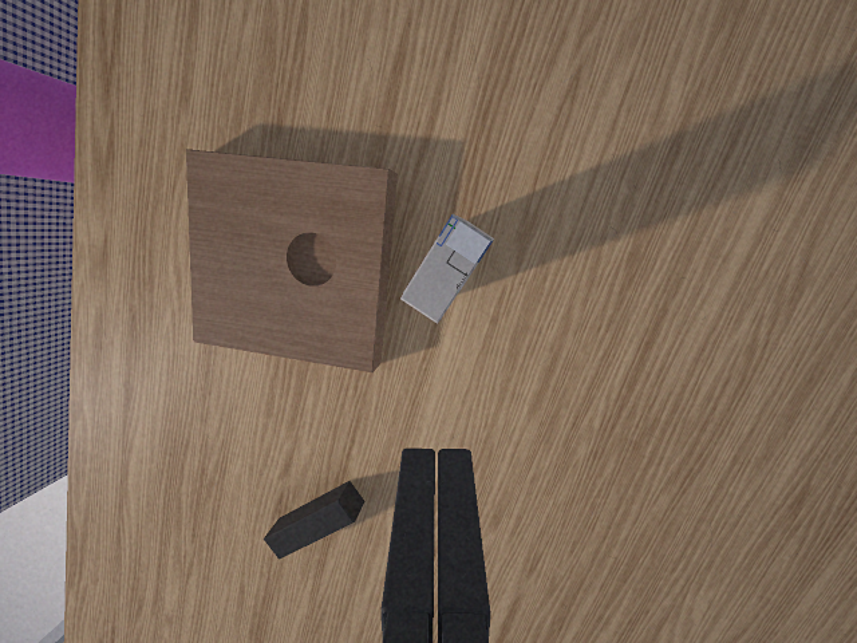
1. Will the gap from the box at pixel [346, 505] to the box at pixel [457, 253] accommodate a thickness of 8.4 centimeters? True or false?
True
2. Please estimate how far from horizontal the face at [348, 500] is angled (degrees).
About 89 degrees
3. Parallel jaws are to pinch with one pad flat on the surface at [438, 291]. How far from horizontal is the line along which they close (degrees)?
About 90 degrees
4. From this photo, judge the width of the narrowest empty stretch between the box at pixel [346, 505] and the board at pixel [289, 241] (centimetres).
About 8.4 centimeters
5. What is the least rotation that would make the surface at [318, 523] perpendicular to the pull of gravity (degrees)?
About 0 degrees
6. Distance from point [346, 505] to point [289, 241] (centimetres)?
About 16.1 centimeters
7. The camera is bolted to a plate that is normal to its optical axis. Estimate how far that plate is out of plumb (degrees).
About 74 degrees
